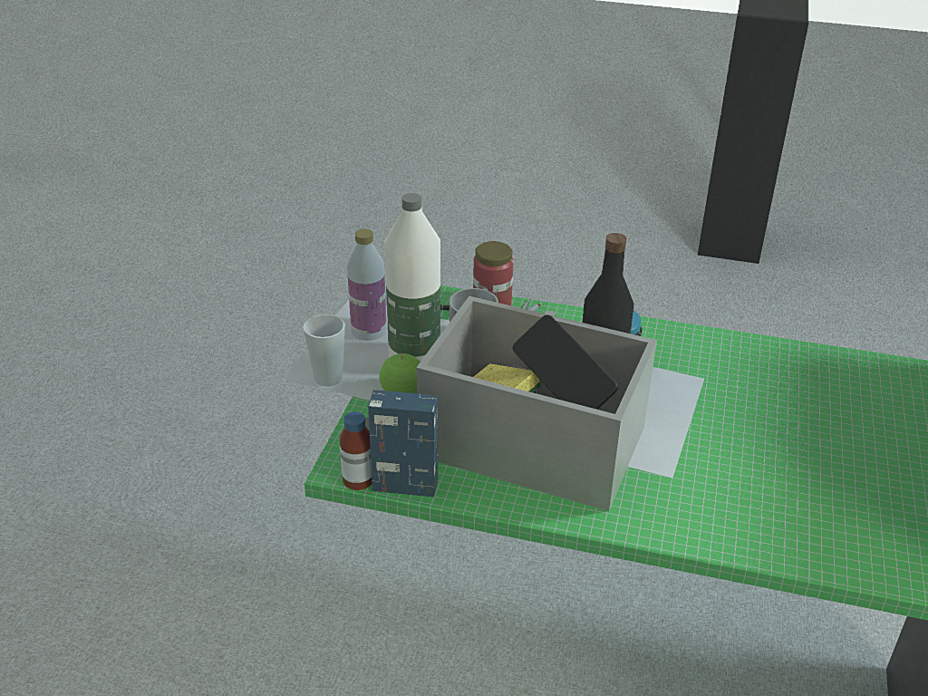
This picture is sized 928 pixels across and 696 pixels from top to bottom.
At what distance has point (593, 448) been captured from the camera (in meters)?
1.470

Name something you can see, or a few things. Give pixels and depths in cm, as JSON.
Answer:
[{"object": "cup", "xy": [325, 347], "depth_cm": 169.2}, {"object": "phone", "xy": [564, 364], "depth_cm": 153.8}]

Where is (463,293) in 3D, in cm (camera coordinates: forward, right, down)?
(183.4, -0.1, -9.5)

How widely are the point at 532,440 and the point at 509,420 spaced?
43 millimetres

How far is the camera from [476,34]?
536.3 cm

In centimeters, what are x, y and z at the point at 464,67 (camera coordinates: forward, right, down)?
(501.3, 0.2, -132.2)

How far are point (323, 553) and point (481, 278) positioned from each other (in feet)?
3.225

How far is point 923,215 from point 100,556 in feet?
10.077

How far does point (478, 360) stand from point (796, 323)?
1.928 m

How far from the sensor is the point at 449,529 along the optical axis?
8.575ft

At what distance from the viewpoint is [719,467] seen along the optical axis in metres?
1.604

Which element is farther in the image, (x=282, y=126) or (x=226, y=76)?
(x=226, y=76)

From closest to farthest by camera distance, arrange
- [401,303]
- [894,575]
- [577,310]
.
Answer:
[894,575], [401,303], [577,310]

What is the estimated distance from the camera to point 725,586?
247.8 cm

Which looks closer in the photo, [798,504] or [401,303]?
[798,504]

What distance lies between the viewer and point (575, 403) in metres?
1.520

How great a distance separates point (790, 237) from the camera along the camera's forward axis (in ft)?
12.380

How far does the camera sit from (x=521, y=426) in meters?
1.499
